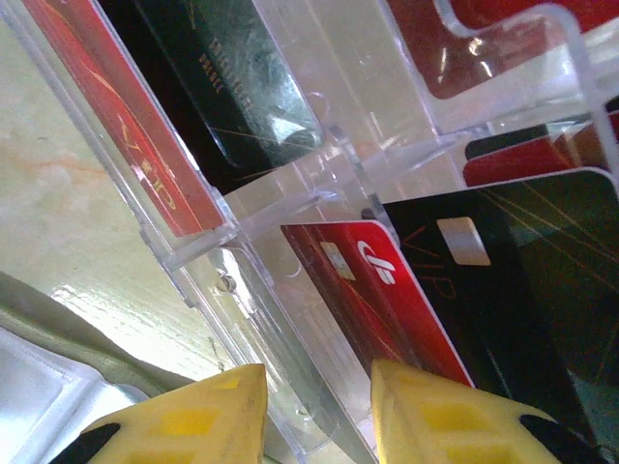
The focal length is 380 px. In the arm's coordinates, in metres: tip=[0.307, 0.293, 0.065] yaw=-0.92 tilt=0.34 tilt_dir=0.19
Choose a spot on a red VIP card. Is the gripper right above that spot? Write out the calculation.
Red VIP card: pixel (353, 261)
Where the gripper would land: (296, 310)
Gap right in the image ≈ 0.007 m
Gap up in the image ≈ 0.031 m
Image right, in the arm's axes = (cos(yaw), sin(yaw)) = (cos(-0.92), sin(-0.92)) = (0.606, -0.796)
Image up, in the arm's axes = (-sin(yaw), cos(yaw)) = (0.796, 0.606)
Move = gap right × image right + gap up × image up = 0.007 × (0.606, -0.796) + 0.031 × (0.796, 0.606) = (0.029, 0.013) m
Target = tip + move = (0.307, 0.293) + (0.029, 0.013) = (0.336, 0.306) m
Distance to move = √(0.029² + 0.013²) = 0.032 m
Lined up (within 0.02 m)? 0.032 ≥ 0.02, so no
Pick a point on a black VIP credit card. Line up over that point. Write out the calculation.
Black VIP credit card: pixel (513, 260)
Where the gripper would land: (296, 310)
Gap right in the image ≈ 0.031 m
Gap up in the image ≈ 0.034 m
Image right, in the arm's axes = (cos(yaw), sin(yaw)) = (cos(-0.92), sin(-0.92)) = (0.606, -0.796)
Image up, in the arm's axes = (-sin(yaw), cos(yaw)) = (0.796, 0.606)
Move = gap right × image right + gap up × image up = 0.031 × (0.606, -0.796) + 0.034 × (0.796, 0.606) = (0.046, -0.004) m
Target = tip + move = (0.307, 0.293) + (0.046, -0.004) = (0.353, 0.289) m
Distance to move = √(0.046² + (-0.004)²) = 0.046 m
Lined up before the move (within 0.02 m)? 0.046 ≥ 0.02, so no
